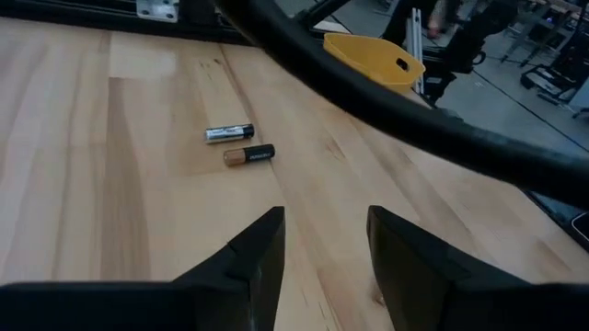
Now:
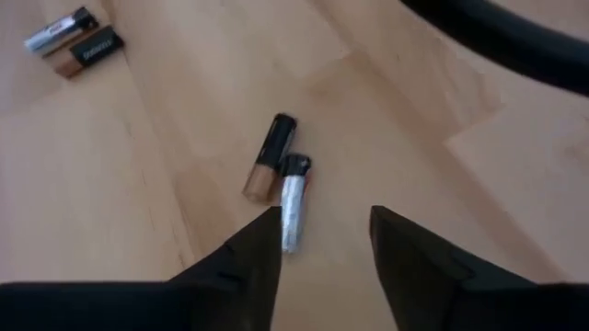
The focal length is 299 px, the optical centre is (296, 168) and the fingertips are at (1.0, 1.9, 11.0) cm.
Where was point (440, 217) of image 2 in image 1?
out of view
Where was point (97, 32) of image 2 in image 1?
[262, 145]
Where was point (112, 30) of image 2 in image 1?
[273, 148]
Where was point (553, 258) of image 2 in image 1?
out of view
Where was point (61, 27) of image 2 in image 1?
[234, 131]
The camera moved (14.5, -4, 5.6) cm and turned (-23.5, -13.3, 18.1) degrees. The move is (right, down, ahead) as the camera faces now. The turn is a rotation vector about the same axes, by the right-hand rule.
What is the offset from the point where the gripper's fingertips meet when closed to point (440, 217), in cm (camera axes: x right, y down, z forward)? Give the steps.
Same point in image 1: out of view, so can't triangulate
Depth ≈ 14.3 cm
Right of the camera = (x - centre x) · depth / focal length = (440 - 296) · 14.3 / 299 = 6.9 cm
Down from the camera = (y - centre y) · depth / focal length = (217 - 168) · 14.3 / 299 = 2.3 cm
Offset = (right, down, depth) - fingertips = (6.9, 2.3, 14.3) - (1.0, 1.9, 11.0) = (5.9, 0.4, 3.3) cm
Is that point where the fingertips would close? no
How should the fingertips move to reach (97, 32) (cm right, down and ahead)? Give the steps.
Same point in image 1: (262, 145)
Lens distortion: small
Without the rotation = (262, 145) rotated by (23.5, 13.3, -18.1) degrees = (304, 14)
Disparity in x = 304 - 97 = 207 px
Pixels from centre = 304 - 296 = 8 px
Depth = (focal length · move right - pixels from centre · move ahead) / disparity = (299 · 14.5 - 8 · 5.6) / 207 = (4335.5 - 44.8) / 207 = 4290.7 / 207 = 20.7 cm
Right of the camera ≈ -14.0 cm
Down from the camera ≈ -9.6 cm
Offset = (right, down, depth) - fingertips = (-14.0, -9.6, 20.7) - (1.0, 1.9, 11.0) = (-15.0, -11.5, 9.7) cm
Is that point where the fingertips would close? no
